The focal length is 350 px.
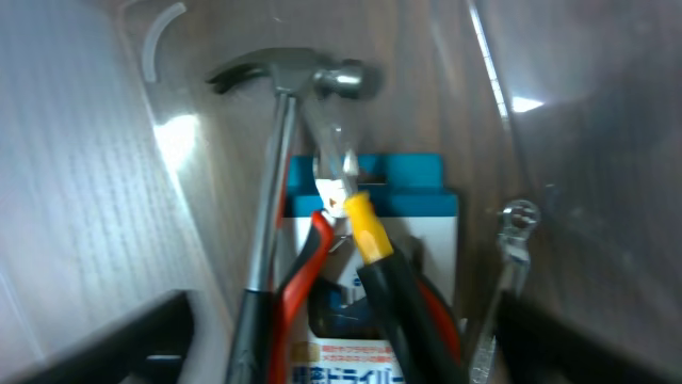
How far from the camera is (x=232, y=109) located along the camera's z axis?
165 millimetres

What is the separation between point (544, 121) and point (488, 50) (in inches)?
1.70

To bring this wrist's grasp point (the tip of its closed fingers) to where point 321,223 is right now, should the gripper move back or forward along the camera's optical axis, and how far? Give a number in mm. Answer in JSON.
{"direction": "forward", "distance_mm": 46}

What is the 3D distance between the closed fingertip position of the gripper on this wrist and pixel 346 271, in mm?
49

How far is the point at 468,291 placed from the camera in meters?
0.175

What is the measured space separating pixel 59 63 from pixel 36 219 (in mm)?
77

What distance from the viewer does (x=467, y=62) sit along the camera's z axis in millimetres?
163

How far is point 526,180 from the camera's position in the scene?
6.65 inches

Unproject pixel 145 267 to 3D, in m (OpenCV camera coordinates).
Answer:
(-0.097, 0.039, 0.173)

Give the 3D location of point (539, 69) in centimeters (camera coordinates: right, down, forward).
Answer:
(9.6, -5.7, 16.3)

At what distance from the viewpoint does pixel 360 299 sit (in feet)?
0.474

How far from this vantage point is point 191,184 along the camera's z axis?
16.9 cm

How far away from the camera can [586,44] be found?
162 mm

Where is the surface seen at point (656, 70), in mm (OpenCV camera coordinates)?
(152, -57, 164)

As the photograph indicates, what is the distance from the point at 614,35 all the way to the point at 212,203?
0.208 meters

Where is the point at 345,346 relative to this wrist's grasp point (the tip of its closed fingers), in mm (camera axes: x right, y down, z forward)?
(4, 30, 50)

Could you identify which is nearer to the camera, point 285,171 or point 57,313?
point 285,171

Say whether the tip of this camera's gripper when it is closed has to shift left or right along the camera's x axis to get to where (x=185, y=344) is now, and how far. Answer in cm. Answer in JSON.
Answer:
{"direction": "left", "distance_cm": 3.9}

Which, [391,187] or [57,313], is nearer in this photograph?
[391,187]

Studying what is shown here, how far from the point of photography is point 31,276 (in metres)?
0.174

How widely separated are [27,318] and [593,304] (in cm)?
29.1

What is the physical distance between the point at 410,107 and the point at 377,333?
10.3cm

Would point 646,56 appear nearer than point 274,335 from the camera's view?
No

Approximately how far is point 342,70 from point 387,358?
12.3cm

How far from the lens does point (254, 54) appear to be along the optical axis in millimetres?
158
